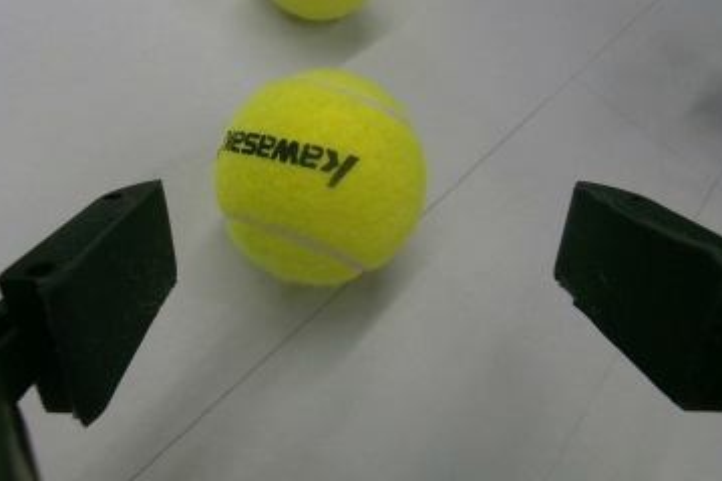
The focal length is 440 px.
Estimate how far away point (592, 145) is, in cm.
22.5
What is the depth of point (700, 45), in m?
0.291
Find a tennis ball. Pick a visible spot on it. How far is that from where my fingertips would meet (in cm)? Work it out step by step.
Where the fingertips would meet: pixel (357, 220), depth: about 10.8 cm
Tennis ball: pixel (320, 168), depth: about 10.9 cm
Forward = object depth - fingertip depth = 10.9 - 10.8 = 0.1 cm
Right of the fingertips: about -0.9 cm
Down from the fingertips: about -1.3 cm
Straight-line distance = sqrt(forward^2 + right^2 + down^2) = sqrt(0.1^2 + (-0.9)^2 + (-1.3)^2) = 1.6 cm
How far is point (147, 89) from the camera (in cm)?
18.7
